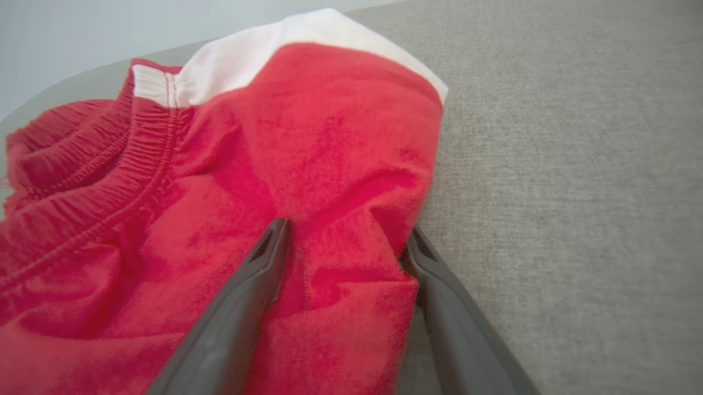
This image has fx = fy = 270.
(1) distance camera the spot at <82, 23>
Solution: Along the camera's viewing axis, the spot at <82, 23> is 19.6 inches out.
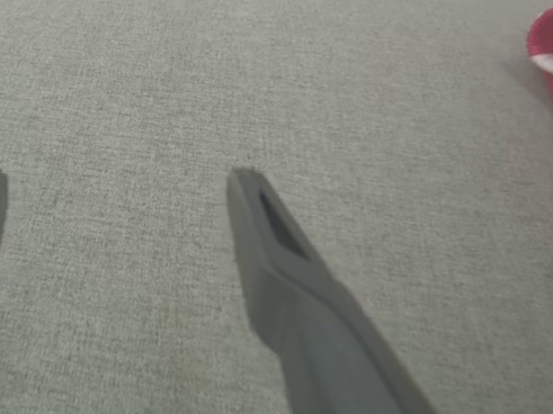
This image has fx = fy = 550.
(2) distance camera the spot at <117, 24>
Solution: Along the camera's viewing axis, the spot at <117, 24> is 11.7 inches out.
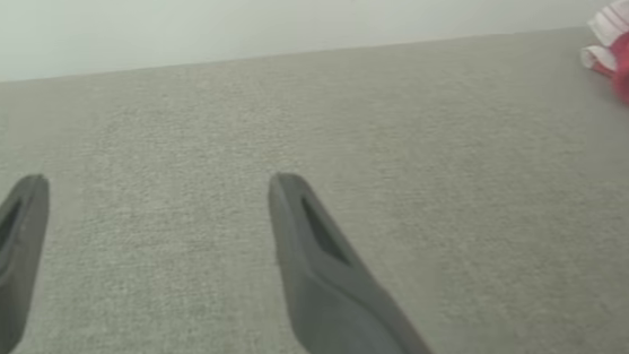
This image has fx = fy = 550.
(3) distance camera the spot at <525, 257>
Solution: Along the camera's viewing axis, the spot at <525, 257> is 9.9 inches out.
